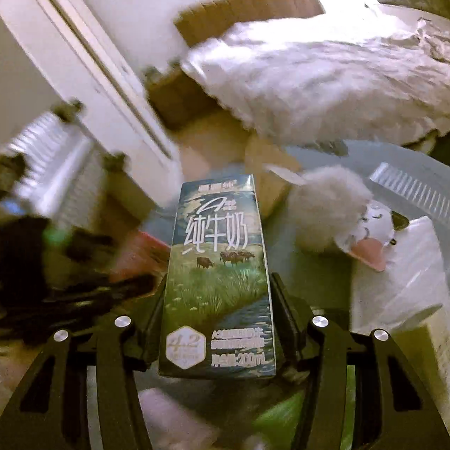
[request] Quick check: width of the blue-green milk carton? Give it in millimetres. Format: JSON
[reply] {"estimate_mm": 52}
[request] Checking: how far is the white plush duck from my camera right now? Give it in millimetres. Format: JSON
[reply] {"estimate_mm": 130}
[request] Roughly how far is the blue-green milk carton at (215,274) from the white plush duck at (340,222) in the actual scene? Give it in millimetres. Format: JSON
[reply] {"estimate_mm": 90}
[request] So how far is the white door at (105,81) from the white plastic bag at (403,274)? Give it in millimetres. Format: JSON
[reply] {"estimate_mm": 1403}
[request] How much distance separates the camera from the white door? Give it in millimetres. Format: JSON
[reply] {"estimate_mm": 903}
